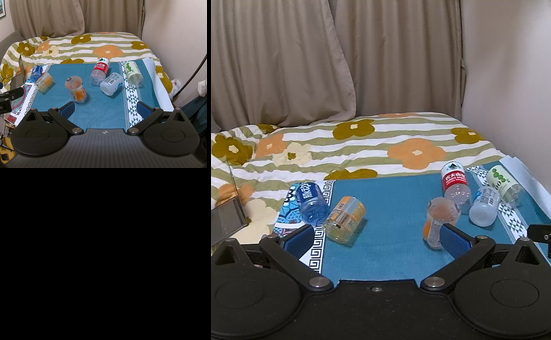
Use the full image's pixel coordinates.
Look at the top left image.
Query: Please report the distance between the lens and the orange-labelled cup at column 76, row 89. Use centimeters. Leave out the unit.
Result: 28.7
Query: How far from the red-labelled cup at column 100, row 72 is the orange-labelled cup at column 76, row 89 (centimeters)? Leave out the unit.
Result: 12.3
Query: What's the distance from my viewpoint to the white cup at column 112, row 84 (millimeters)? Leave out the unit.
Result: 327
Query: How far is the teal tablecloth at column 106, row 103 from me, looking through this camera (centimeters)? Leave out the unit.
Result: 33.9
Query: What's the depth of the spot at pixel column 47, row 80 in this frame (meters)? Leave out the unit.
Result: 0.363
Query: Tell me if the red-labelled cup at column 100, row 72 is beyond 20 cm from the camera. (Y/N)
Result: Y.
